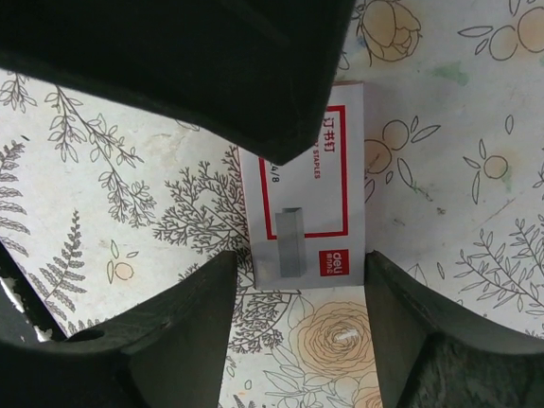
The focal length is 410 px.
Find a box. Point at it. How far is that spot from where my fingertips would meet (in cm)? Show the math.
Where the fingertips would meet: at (299, 258), depth ≈ 14.9 cm
Box: at (305, 194), depth ≈ 13.1 cm
Ahead = object depth - fingertip depth = 13.1 - 14.9 = -1.8 cm
Right of the fingertips ≈ 0.2 cm
Down from the fingertips ≈ -2.3 cm
Straight-line distance = √(ahead² + right² + down²) = √((-1.8)² + 0.2² + (-2.3)²) = 2.9 cm
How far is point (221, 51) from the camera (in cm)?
6.7
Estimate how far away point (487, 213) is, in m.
0.144
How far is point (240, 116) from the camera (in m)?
0.081
